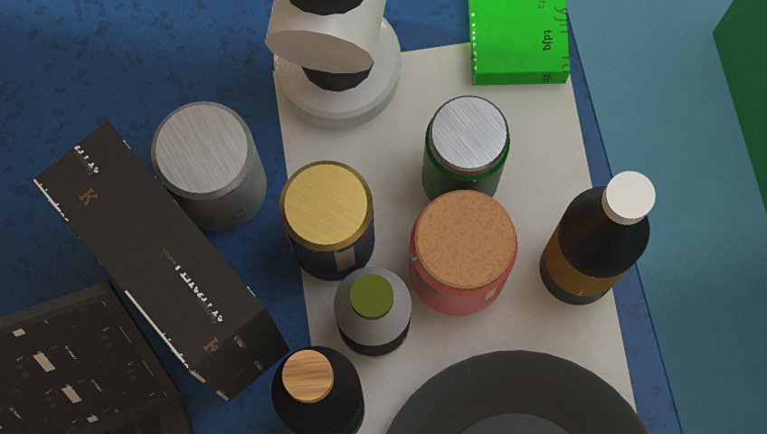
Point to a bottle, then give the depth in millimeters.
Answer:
(318, 392), 763 millimeters

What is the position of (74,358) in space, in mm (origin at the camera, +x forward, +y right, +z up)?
(878, -211, -96)

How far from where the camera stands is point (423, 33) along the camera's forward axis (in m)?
1.062

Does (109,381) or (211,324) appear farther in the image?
(109,381)

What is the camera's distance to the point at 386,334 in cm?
91.0

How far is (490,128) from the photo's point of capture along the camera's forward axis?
909 millimetres

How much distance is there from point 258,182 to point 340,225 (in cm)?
10.6

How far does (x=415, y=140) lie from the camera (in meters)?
1.040

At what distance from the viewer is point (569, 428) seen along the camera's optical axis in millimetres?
981

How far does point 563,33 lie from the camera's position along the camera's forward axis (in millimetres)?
1030

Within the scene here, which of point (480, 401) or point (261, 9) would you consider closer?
point (480, 401)

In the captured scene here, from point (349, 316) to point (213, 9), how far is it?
31.4 cm

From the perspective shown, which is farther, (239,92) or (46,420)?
(239,92)

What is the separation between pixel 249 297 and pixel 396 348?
21.3 centimetres

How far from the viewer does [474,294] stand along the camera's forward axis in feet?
3.006

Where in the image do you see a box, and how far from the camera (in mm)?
(163, 262), 809 mm

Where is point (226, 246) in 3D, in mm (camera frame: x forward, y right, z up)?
(1021, -124, -23)

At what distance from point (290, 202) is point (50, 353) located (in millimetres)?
192

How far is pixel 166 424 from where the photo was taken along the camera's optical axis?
38.46 inches
